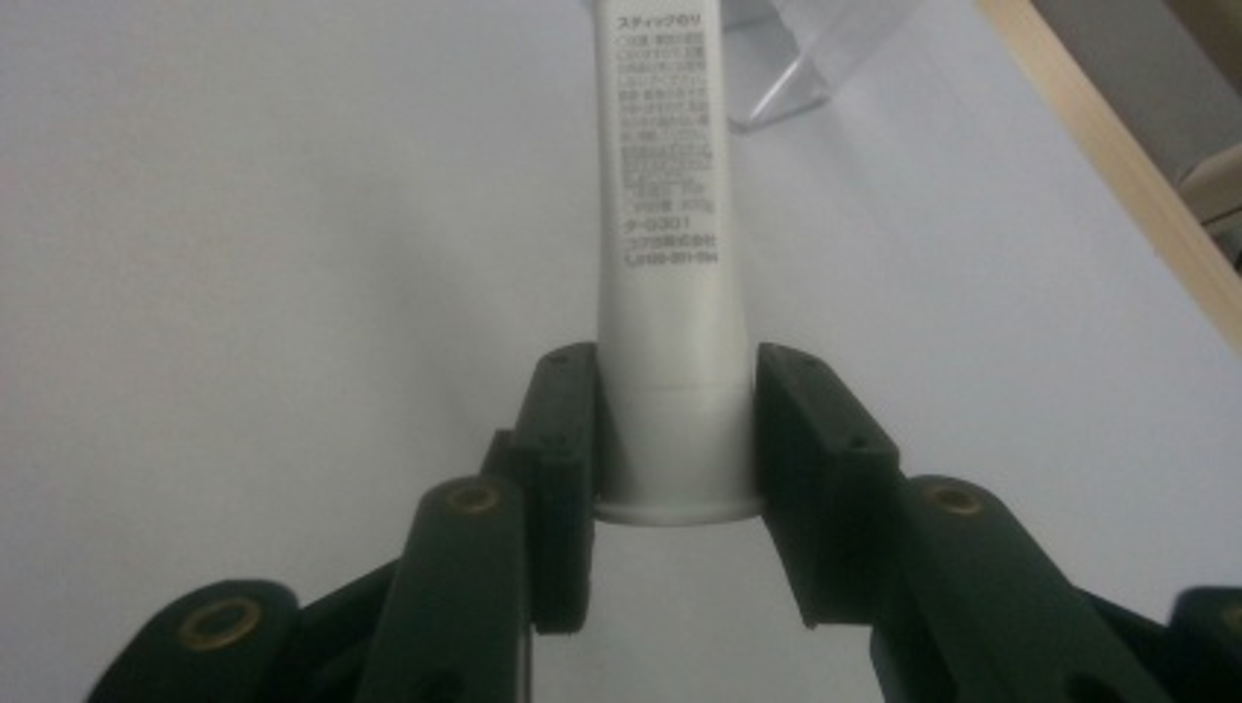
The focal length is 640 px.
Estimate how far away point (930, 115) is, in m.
0.28
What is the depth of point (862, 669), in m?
0.18
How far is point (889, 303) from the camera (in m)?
0.23
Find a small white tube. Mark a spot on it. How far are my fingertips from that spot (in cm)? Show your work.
Where the fingertips would meet: at (670, 388), depth ≈ 11.2 cm
Small white tube: at (675, 344), depth ≈ 7.8 cm
Ahead = object depth - fingertip depth = 7.8 - 11.2 = -3.4 cm
Right of the fingertips ≈ -0.2 cm
Down from the fingertips ≈ -0.7 cm
Total distance = √(ahead² + right² + down²) = √((-3.4)² + (-0.2)² + (-0.7)²) = 3.5 cm
